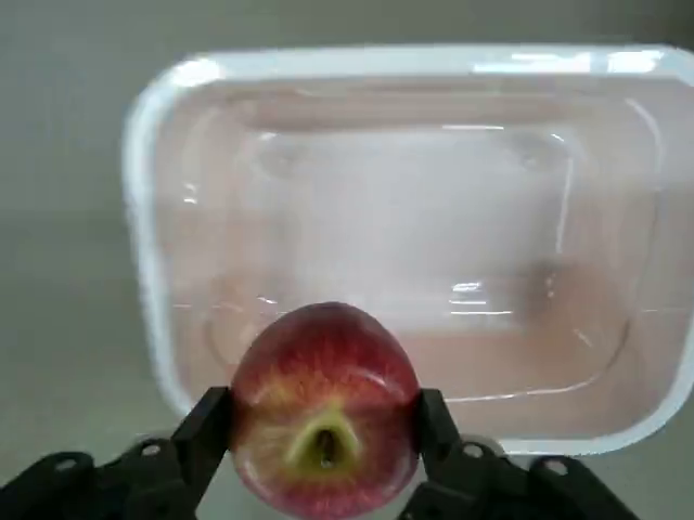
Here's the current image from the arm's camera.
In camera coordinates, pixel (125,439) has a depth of 0.461 meters.
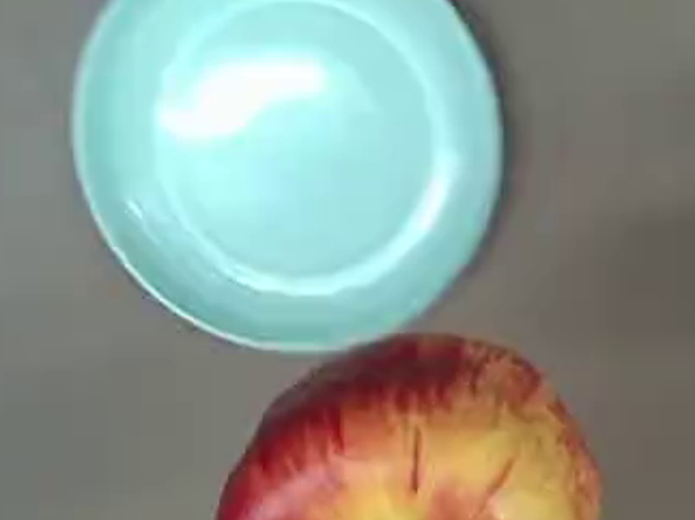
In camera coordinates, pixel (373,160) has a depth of 0.400 meters.
